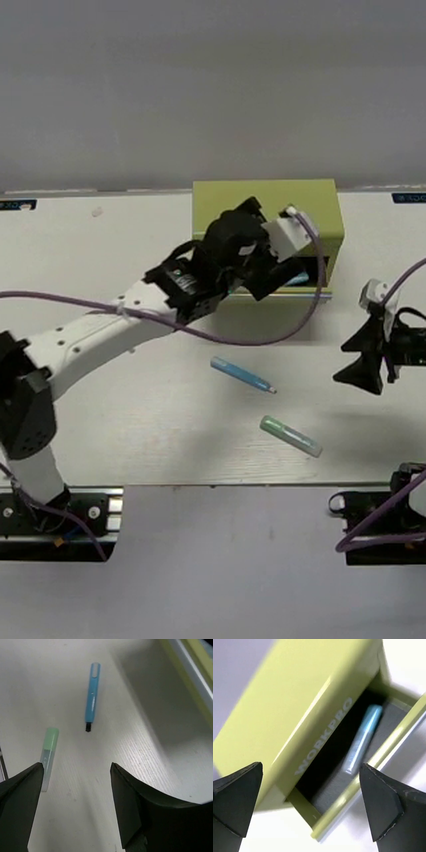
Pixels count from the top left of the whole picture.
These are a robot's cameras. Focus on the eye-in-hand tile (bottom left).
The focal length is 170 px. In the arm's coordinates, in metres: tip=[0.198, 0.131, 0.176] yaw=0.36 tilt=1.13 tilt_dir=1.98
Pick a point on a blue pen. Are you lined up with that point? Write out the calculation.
Blue pen: at (92, 703)
Going straight down, the gripper lands at: (90, 780)
Offset right in the image ≈ 0.003 m
Offset up in the image ≈ 0.142 m
Image right, in the arm's axes = (cos(yaw), sin(yaw)) = (cos(0.36), sin(0.36)) = (0.936, 0.352)
Image up, in the arm's axes = (-sin(yaw), cos(yaw)) = (-0.352, 0.936)
Move = offset right · image right + offset up · image up = 0.003 · (0.936, 0.352) + 0.142 · (-0.352, 0.936) = (-0.047, 0.134) m
New position = tip + move = (0.198, 0.131) + (-0.047, 0.134) = (0.151, 0.265) m
Distance to move = √((-0.047)² + 0.134²) = 0.142 m
Lined up (within 0.02 m)? 0.142 ≥ 0.02, so no
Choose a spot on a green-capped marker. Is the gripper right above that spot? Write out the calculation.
Green-capped marker: at (48, 754)
Going straight down, the gripper lands at: (90, 780)
Offset right in the image ≈ -0.080 m
Offset up in the image ≈ 0.046 m
Image right, in the arm's axes = (cos(yaw), sin(yaw)) = (cos(0.36), sin(0.36)) = (0.936, 0.352)
Image up, in the arm's axes = (-sin(yaw), cos(yaw)) = (-0.352, 0.936)
Move = offset right · image right + offset up · image up = -0.080 · (0.936, 0.352) + 0.046 · (-0.352, 0.936) = (-0.091, 0.015) m
New position = tip + move = (0.198, 0.131) + (-0.091, 0.015) = (0.107, 0.146) m
Distance to move = √((-0.091)² + 0.015²) = 0.092 m
Lined up (within 0.02 m)? 0.092 ≥ 0.02, so no
